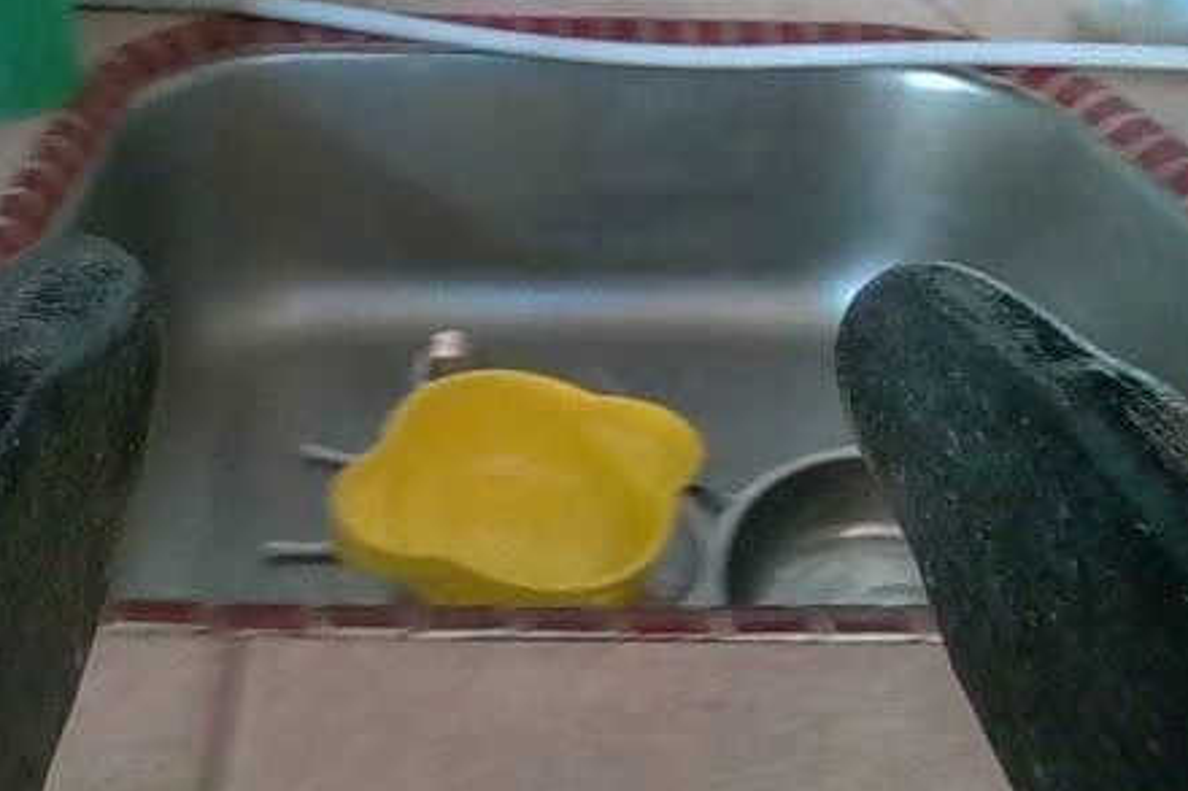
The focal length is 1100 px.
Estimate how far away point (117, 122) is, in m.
0.42
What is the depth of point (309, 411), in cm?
48.5
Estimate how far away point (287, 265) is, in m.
0.51
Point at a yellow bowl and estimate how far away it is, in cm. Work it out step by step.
Location: (514, 484)
Edges: (330, 487), (689, 487)
Size in the image = 689 - 330 = 359 px
True size ≈ 13.0 cm
Distance = focal length * true size / size in the image = 1100 * 13.0 / 359 = 39.8 cm
